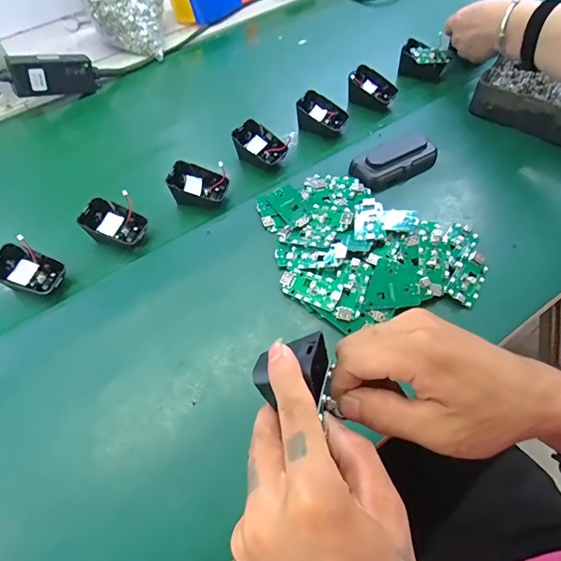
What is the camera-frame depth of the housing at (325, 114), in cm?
55.2
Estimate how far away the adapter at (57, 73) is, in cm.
61.0
